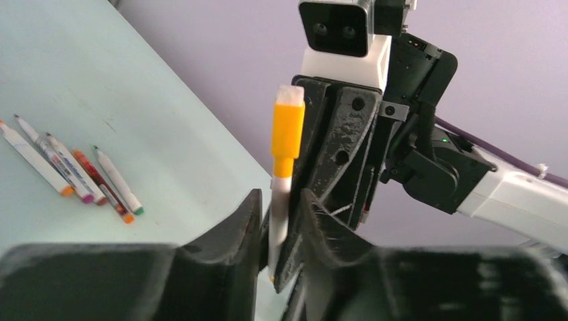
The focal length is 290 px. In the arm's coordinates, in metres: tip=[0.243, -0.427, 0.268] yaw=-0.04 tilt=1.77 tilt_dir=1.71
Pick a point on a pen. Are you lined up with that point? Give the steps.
Pen: at (287, 123)
Going straight down, the gripper lands: below the picture
Offset right in the picture ≈ -0.029 m
Offset up in the picture ≈ -0.006 m, ignoring height (the point only appears above the landing spot because of the viewpoint)
Picture right, in the arm's axes = (cos(yaw), sin(yaw)) = (cos(-0.04), sin(-0.04)) = (0.999, -0.040)
Picture up, in the arm's axes = (-sin(yaw), cos(yaw)) = (0.040, 0.999)
Move = offset right × picture right + offset up × picture up = -0.029 × (0.999, -0.040) + (-0.006) × (0.040, 0.999) = (-0.029, -0.005) m
New position = tip + move = (0.243, -0.427) + (-0.029, -0.005) = (0.214, -0.432) m
Distance to move = √((-0.029)² + (-0.005)²) = 0.029 m
Lined up (within 0.02 m)? 0.029 ≥ 0.02, so no
